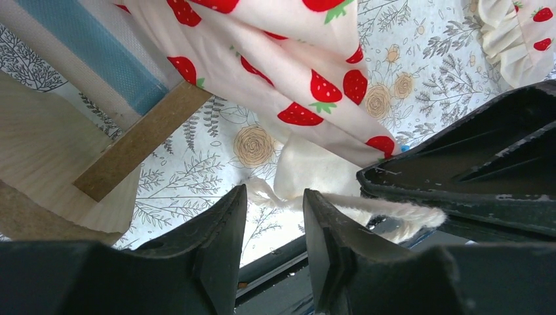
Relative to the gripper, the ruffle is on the right.
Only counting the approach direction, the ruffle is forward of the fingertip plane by 26 cm.
